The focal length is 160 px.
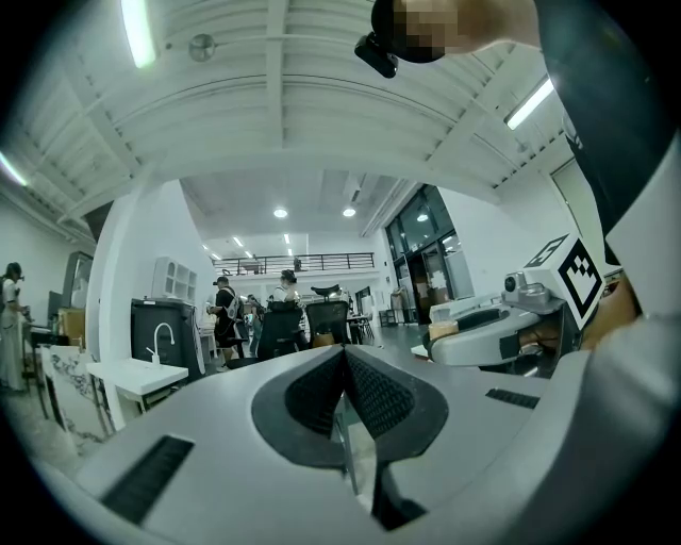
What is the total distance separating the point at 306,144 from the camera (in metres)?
1.33

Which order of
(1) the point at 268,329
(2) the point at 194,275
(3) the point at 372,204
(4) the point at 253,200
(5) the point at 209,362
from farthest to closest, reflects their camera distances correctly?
(3) the point at 372,204, (4) the point at 253,200, (2) the point at 194,275, (5) the point at 209,362, (1) the point at 268,329

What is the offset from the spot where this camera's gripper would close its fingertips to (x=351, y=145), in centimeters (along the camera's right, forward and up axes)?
(9.7, 136.2, 140.1)

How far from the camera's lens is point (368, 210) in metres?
6.82

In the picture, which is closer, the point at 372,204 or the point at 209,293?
the point at 209,293

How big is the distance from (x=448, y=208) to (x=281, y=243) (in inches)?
270.17

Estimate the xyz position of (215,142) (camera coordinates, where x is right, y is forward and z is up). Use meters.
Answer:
(-1.254, 1.072, 1.266)

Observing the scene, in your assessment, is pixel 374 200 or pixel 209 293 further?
pixel 374 200

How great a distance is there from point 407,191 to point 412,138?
12.597ft

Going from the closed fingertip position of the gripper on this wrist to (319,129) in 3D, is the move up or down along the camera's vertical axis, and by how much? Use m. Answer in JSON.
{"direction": "up", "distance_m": 1.466}

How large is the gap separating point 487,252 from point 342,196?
17.399ft

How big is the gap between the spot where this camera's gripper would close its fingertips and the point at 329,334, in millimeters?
1674

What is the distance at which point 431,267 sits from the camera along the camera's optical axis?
4.74m

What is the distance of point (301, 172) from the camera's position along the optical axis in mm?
4860

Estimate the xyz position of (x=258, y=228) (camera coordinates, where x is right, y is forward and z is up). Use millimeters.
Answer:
(-3890, 6791, 1914)

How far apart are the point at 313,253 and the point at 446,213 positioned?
17.937ft

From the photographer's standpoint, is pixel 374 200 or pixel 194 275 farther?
pixel 374 200

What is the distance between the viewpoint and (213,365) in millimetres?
2259

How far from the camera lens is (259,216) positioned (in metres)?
6.39

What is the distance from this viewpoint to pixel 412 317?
18.199ft

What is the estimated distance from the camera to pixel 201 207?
5.10 meters

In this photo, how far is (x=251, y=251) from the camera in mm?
7097

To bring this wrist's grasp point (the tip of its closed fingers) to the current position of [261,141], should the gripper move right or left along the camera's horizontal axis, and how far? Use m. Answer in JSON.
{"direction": "left", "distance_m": 0.794}

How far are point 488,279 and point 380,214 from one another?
470.7cm

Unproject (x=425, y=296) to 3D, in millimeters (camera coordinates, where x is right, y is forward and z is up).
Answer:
(2868, 5105, -932)

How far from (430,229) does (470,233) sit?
1.69 m

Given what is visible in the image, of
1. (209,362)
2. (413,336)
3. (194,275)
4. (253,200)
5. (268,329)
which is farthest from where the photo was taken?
(253,200)
